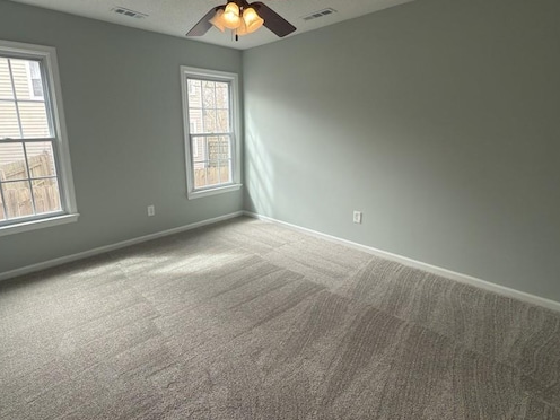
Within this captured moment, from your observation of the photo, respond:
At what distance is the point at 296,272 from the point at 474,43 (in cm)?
242

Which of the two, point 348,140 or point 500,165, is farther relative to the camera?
point 348,140

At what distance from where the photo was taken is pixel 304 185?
3.90 meters

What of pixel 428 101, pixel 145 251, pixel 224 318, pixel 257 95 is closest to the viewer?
pixel 224 318

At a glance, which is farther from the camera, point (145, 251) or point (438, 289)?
point (145, 251)

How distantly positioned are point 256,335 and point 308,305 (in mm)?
540

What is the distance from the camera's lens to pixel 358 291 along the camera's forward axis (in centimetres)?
272

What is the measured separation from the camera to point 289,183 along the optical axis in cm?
405

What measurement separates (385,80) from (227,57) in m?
2.20

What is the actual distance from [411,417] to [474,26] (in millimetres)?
2725

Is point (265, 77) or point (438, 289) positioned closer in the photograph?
point (438, 289)

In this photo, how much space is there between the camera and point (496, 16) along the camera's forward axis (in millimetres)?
2347

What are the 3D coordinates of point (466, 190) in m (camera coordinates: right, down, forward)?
(1.57, -0.18, 2.76)

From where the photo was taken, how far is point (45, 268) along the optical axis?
114 inches

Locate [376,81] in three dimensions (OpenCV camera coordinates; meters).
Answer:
(0.94, -1.28, 3.03)

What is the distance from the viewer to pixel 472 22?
8.03ft

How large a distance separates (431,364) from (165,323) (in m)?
1.75

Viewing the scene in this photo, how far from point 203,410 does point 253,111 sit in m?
3.57

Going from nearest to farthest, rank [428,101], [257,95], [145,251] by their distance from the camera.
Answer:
[428,101]
[145,251]
[257,95]

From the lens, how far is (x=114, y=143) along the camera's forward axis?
124 inches

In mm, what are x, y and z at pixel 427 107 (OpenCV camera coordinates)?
(1295, -923, 2795)

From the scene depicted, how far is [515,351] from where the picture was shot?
6.95ft

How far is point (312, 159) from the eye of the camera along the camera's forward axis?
3738mm
